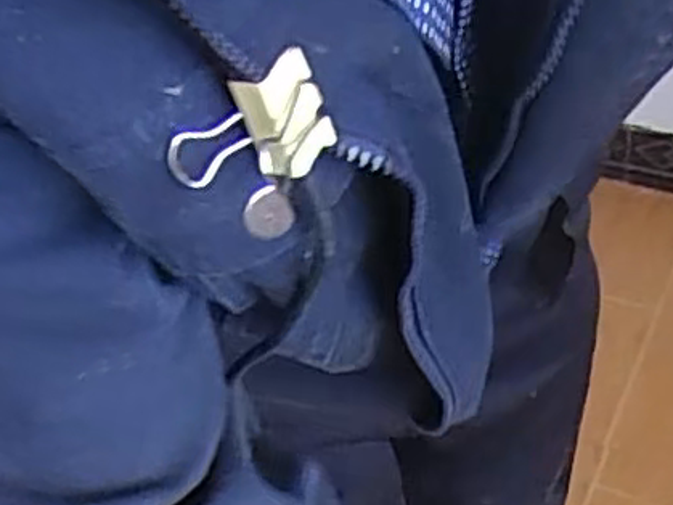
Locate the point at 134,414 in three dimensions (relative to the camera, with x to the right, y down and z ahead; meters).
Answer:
(-0.061, 0.049, 0.301)

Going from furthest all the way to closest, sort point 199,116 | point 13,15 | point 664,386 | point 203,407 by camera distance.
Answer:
point 664,386 > point 203,407 > point 199,116 > point 13,15

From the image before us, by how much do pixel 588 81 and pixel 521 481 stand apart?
57.0 cm

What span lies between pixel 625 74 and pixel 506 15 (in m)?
0.038

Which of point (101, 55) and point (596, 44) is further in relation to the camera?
point (596, 44)

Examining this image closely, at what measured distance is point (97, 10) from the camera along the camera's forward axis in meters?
0.208

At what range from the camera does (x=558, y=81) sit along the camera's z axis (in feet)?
0.921

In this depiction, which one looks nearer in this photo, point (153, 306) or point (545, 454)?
point (153, 306)

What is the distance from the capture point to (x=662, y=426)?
1427 millimetres

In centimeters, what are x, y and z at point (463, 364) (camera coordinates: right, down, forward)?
(4.7, 4.1, 37.6)

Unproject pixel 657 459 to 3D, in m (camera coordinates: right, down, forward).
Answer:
(0.432, 0.278, 1.387)

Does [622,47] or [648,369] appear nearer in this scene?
[622,47]

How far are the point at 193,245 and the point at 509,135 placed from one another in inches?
4.28

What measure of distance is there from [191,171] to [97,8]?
4.2 cm

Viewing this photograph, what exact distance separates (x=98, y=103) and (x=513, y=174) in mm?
151

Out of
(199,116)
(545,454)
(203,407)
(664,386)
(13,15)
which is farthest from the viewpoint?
(664,386)

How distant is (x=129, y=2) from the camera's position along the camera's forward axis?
21.1cm

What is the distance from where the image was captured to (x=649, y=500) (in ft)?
4.396

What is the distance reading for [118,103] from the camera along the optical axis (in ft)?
0.705

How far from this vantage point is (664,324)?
1552mm

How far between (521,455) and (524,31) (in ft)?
1.828

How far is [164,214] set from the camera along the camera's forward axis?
0.780 ft

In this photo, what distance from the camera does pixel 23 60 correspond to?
204 millimetres
